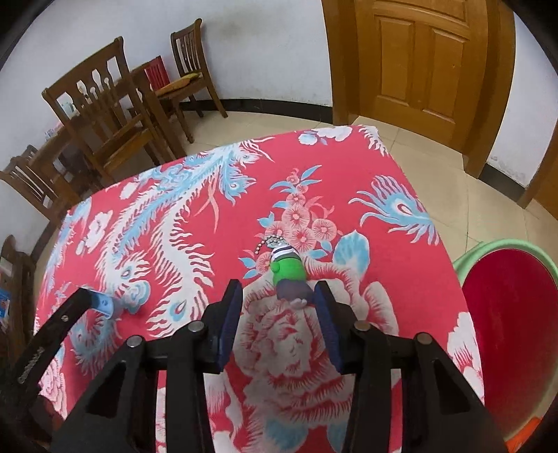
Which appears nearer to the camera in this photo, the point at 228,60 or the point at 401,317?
the point at 401,317

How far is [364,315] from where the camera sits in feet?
0.40

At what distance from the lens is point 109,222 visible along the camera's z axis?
0.23m

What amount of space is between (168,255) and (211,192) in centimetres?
7.9

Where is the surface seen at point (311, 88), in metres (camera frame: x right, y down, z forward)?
(0.217, -0.887, 1.110)

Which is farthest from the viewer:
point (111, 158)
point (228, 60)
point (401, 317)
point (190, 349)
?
point (228, 60)

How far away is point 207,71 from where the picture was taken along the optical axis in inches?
48.16

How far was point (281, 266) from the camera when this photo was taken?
133 mm

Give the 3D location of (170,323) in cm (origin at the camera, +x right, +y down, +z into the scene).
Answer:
(-8.2, 7.1, 14.1)

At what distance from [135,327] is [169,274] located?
5.9cm

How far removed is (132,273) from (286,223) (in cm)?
15.7

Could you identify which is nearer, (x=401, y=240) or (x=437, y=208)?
(x=401, y=240)

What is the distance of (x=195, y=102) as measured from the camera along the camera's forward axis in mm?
1607

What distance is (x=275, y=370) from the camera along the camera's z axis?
0.11 m

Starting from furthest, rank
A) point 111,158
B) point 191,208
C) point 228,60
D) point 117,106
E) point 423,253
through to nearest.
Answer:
point 228,60
point 111,158
point 117,106
point 191,208
point 423,253

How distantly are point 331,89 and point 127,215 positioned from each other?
4.151 ft

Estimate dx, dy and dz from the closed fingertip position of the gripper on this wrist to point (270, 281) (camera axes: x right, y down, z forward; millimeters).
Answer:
(-6, -1, 20)

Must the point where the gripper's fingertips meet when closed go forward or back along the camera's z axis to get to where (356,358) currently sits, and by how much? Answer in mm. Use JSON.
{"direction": "back", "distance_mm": 67}

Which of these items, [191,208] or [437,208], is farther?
[437,208]

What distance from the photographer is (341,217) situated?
169 millimetres

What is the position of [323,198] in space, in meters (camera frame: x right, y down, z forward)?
(0.041, -0.029, 0.184)

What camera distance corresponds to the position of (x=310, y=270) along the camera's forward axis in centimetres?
14.8

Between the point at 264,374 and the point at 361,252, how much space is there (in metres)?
0.11

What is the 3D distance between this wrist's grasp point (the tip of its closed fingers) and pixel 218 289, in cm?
5.0

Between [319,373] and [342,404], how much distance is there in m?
0.03

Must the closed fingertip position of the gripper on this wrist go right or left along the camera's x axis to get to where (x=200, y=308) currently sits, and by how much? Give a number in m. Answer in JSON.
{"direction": "left", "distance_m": 0.058}

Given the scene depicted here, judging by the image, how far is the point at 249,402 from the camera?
0.333ft
